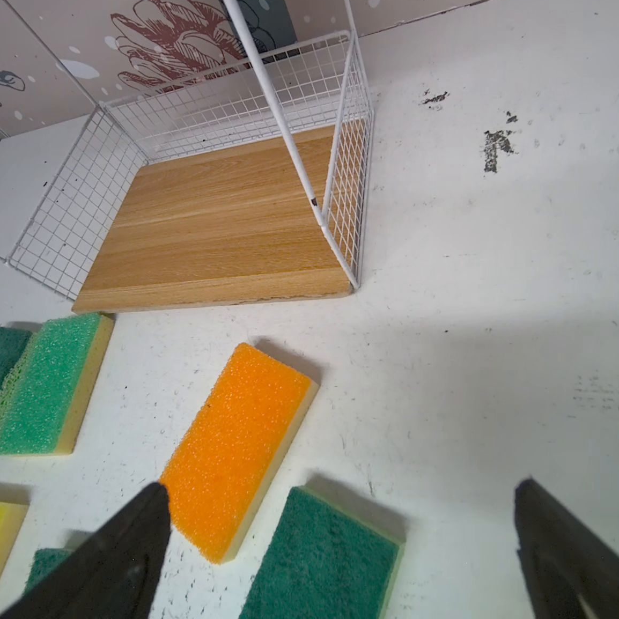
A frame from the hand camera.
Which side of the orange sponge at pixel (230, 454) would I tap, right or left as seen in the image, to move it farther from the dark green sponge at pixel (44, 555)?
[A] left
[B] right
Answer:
A
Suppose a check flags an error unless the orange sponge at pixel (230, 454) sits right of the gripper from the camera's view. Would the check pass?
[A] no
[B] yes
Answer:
A
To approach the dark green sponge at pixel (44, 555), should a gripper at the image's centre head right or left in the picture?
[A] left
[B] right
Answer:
A
